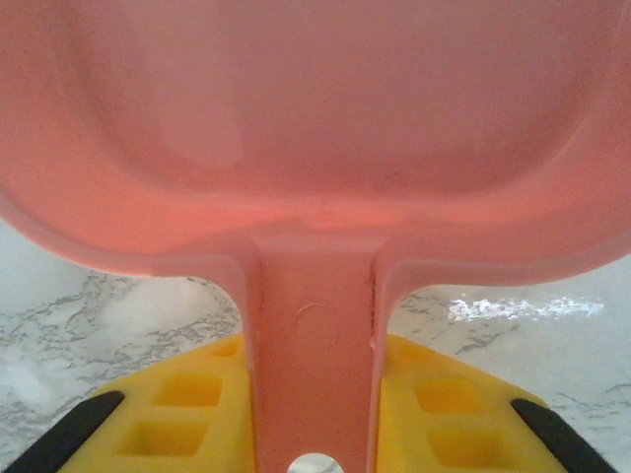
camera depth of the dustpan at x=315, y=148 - 4 in
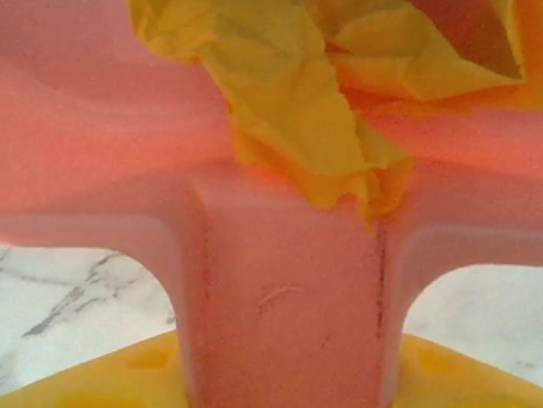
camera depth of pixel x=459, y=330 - 5 in
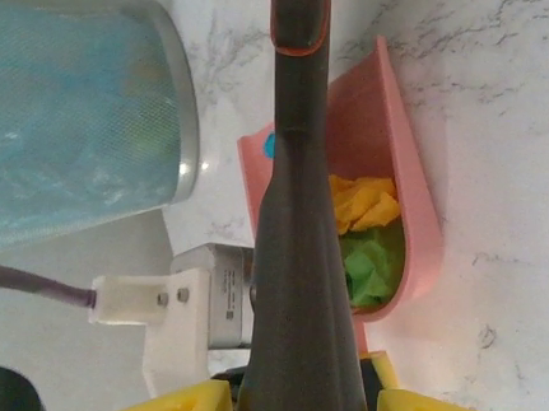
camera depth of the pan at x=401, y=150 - 9 in
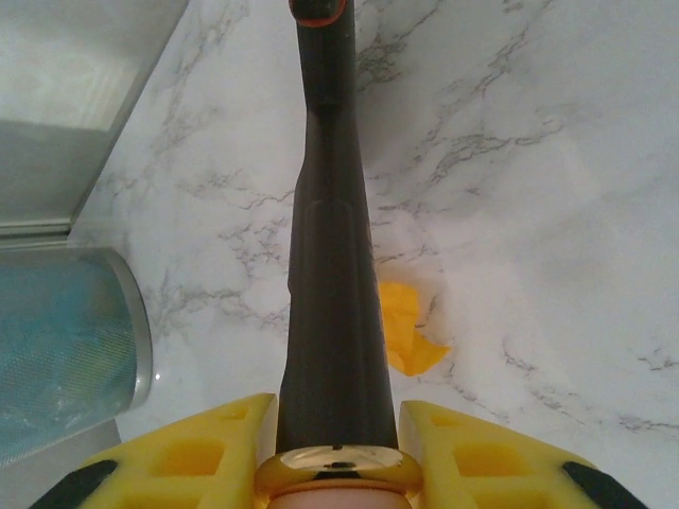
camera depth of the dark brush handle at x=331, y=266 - 4 in
